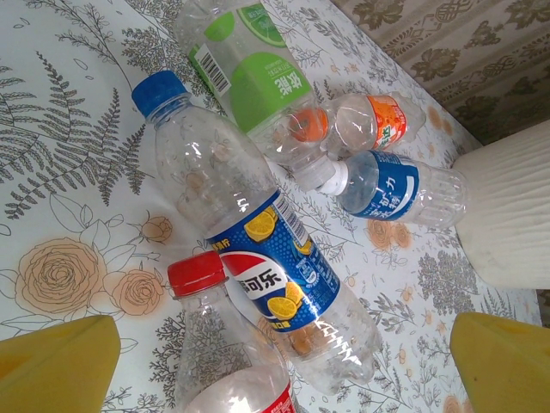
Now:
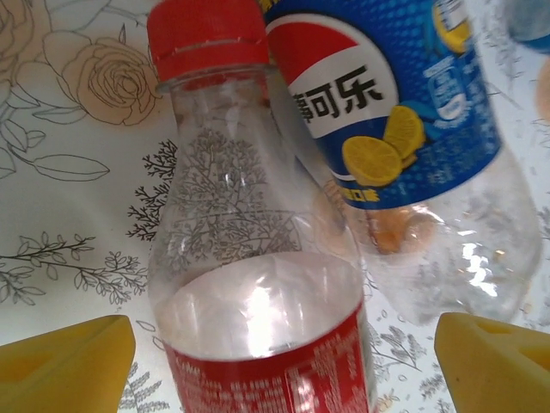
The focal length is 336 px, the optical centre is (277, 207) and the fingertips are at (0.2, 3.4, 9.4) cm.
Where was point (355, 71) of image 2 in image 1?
[266, 271]
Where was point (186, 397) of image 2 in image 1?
out of view
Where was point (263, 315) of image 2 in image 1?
[236, 410]
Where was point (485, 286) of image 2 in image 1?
[352, 358]
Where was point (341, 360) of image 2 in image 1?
out of view
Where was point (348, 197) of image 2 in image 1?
[275, 327]
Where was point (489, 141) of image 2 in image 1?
[332, 287]
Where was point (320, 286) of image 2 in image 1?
[267, 385]
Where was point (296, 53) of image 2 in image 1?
[238, 265]
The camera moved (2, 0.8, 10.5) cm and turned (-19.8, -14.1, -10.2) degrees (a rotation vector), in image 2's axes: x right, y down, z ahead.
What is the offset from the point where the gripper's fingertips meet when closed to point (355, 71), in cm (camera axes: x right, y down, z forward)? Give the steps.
Match in image 1: (266, 271)
Lens distortion: small
With the camera's turn undone = (266, 271) rotated by (19.8, 14.1, 10.2) degrees = (349, 158)
Shift in y = 158 − 71 = 87 px
Pixels from centre = 158 − 207 = -49 px
Depth = (focal length × move down − pixels from centre × move ahead) / shift = (336 × 0.8 − (-49) × 10.5) / 87 = (268.8 − (-514.5)) / 87 = 783.3 / 87 = 9.0 cm
Right of the camera = (x − centre x) × depth / focal length = (355 − 277) × 9.0 / 336 = 2.1 cm
Down from the camera = (y − centre y) × depth / focal length = (71 − 207) × 9.0 / 336 = -3.6 cm
From the fingertips = (right, down, depth) − fingertips = (2.1, -3.6, 9.0) − (0.2, 3.4, 9.4) = (1.9, -7.0, -0.4) cm
If I closed now, would that point be between the fingertips? no
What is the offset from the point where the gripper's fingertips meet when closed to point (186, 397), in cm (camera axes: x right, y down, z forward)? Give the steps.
Match in image 1: out of view, so can't triangulate
Estimated depth ≈ 8.5 cm
Right of the camera = (x − centre x) × depth / focal length = (186 − 277) × 8.5 / 336 = -2.3 cm
Down from the camera = (y − centre y) × depth / focal length = (397 − 207) × 8.5 / 336 = 4.8 cm
From the fingertips = (right, down, depth) − fingertips = (-2.3, 4.8, 8.5) − (0.2, 3.4, 9.4) = (-2.5, 1.4, -0.9) cm
If I closed now, would that point be between the fingertips? maybe
